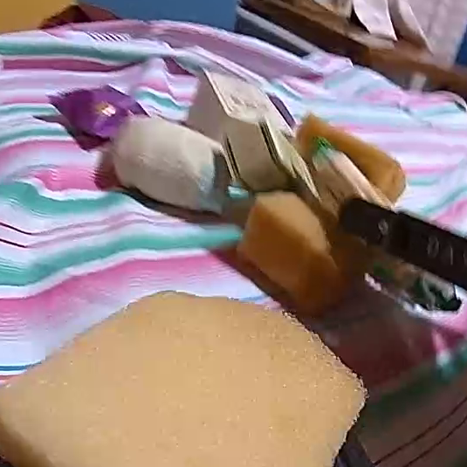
Q1. In the OpenGL convention, where the camera looks down the negative z axis, which object has a z value nearer to zero, the yellow sponge or the cream-coloured rolled sock at (x=173, y=164)?
A1. the yellow sponge

Q2. Suppose a depth-based mist overlay is applied to the picture. Which of the yellow sponge or the cream-coloured rolled sock at (x=173, y=164) would be hidden more by the mist?
A2. the cream-coloured rolled sock

Q3. In a y-up frame laid over the photo, is the y component of the offset vector from the cream-coloured rolled sock at (x=173, y=164) toward the yellow sponge negative or positive?
A3. negative

Q4. With y measured upward from the image's bottom edge, is the y of the cream-coloured rolled sock at (x=173, y=164) less than the y of the yellow sponge?
A4. no

